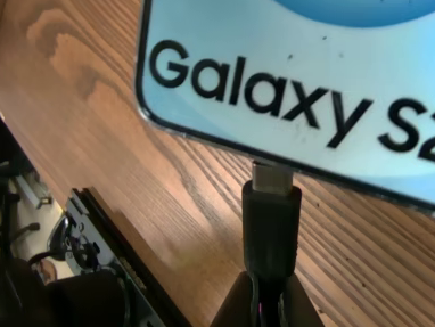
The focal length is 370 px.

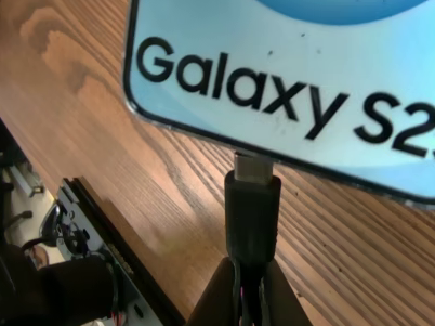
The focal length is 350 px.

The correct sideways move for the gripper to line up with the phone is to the right.
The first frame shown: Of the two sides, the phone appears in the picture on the right.
